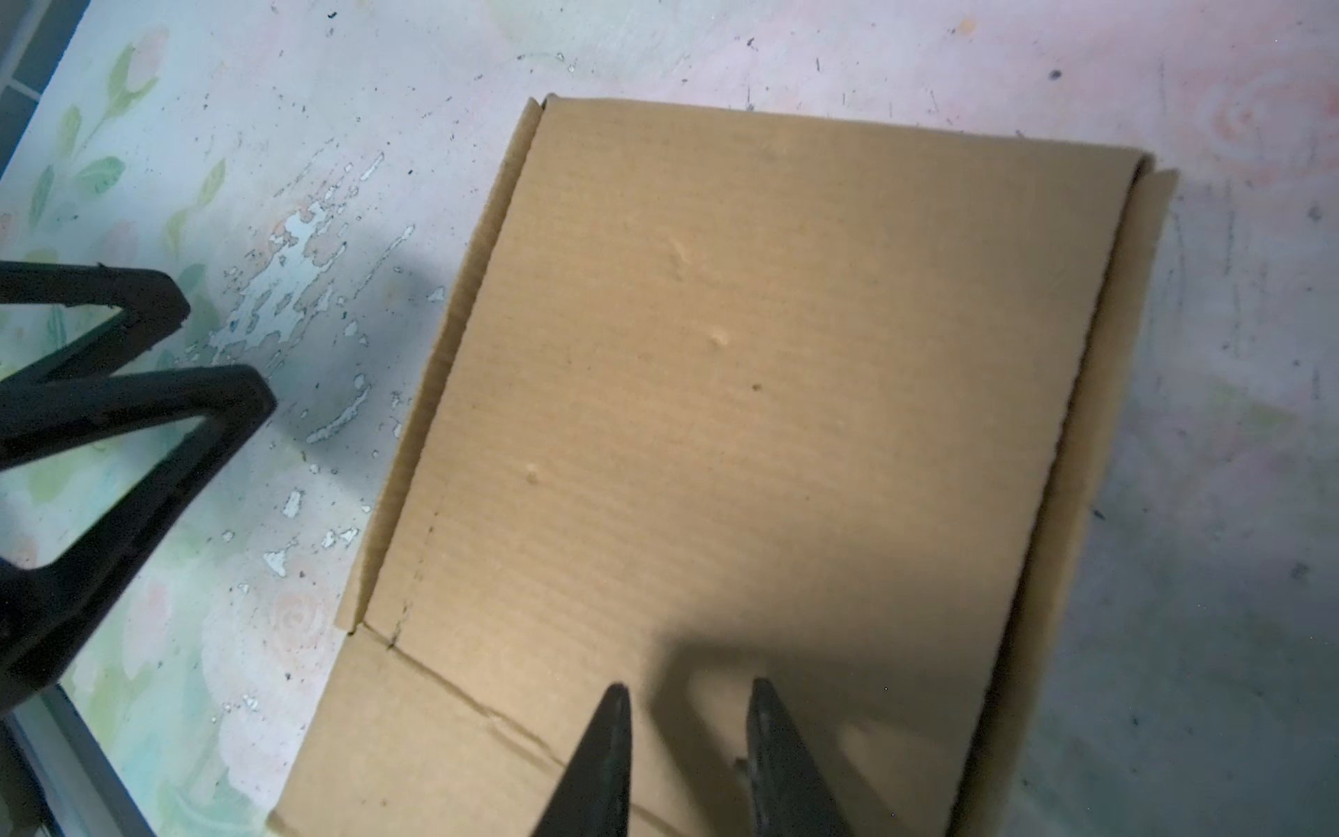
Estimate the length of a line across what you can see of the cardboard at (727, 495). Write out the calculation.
Actual span ≈ 15.4 cm
Edge pixels: (415, 404), (1063, 594)
Span in pixels = √((1063 - 415)² + (594 - 404)²) = 675 px
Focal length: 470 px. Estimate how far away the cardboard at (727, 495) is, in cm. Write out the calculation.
Distance from the camera = focal length × actual span / span in pixels = 470 × 15.4 / 675 = 10.7 cm
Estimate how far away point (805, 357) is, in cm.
10.4
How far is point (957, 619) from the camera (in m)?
0.088
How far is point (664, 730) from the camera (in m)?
0.099
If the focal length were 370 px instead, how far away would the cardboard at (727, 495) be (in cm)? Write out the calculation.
Distance from the camera = focal length × actual span / span in pixels = 370 × 15.4 / 675 = 8.4 cm
